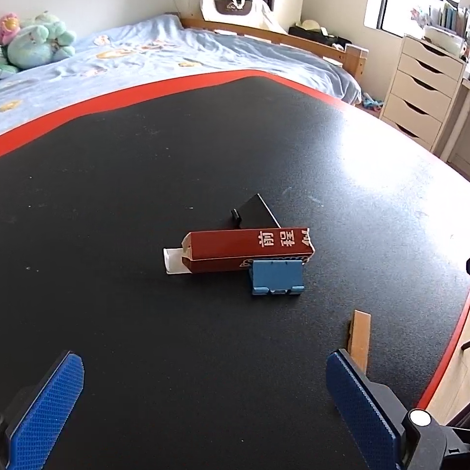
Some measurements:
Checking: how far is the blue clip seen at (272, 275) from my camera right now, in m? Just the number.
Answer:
0.176
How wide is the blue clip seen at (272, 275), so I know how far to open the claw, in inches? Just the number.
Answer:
0.8
